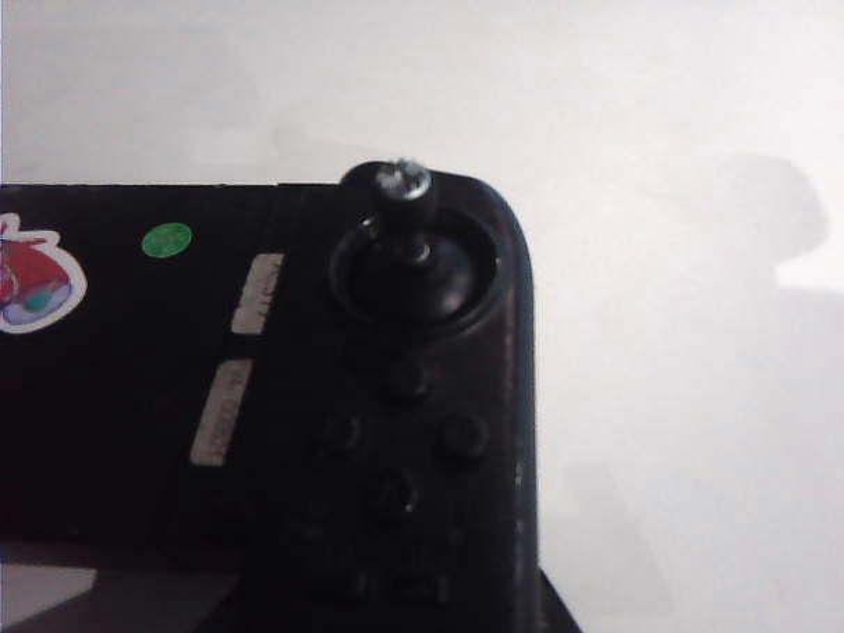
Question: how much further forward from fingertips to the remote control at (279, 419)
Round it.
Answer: 1 cm

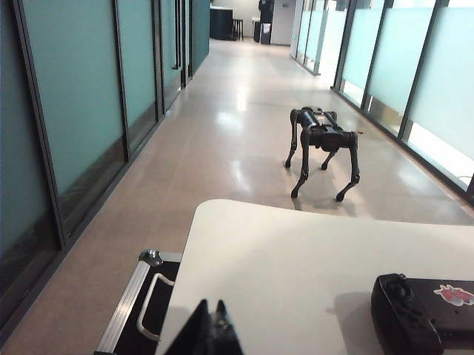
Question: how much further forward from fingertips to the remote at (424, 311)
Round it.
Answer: 19 cm

